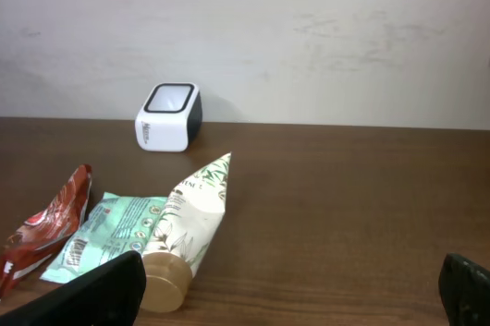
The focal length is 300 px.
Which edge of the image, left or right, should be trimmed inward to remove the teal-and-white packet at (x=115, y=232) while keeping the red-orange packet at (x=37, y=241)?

right

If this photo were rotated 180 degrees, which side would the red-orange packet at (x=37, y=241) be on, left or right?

right

